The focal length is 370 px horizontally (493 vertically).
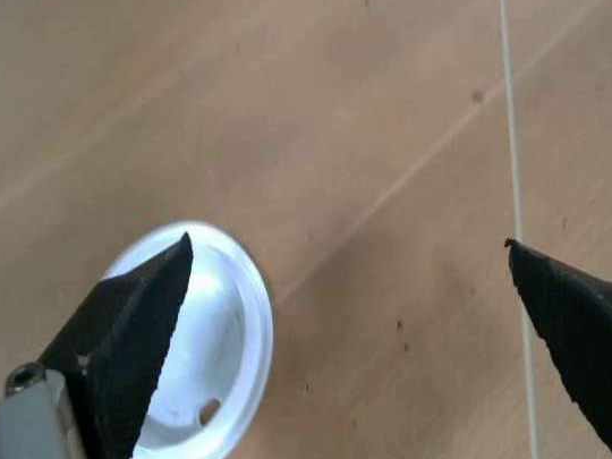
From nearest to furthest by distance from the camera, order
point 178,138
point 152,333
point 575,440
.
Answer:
point 152,333
point 575,440
point 178,138

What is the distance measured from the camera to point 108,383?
0.074 metres

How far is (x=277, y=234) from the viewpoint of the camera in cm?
21.5

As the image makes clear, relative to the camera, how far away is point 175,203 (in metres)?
0.226

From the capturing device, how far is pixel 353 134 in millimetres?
234

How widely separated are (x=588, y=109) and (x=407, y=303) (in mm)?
156

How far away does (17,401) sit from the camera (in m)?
0.064

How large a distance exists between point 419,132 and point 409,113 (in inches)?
0.47

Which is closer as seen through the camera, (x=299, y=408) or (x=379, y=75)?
(x=299, y=408)

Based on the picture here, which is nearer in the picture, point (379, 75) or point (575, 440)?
point (575, 440)

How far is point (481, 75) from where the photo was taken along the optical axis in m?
0.243

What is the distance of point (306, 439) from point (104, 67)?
23.5 centimetres

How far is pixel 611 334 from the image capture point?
0.078 metres

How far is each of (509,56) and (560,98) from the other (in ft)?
0.126

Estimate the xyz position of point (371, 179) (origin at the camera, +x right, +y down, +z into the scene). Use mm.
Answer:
(40, -23, 223)

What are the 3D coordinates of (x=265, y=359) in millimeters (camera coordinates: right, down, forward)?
(-20, 51, 188)

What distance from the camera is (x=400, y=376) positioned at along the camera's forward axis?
18.6cm
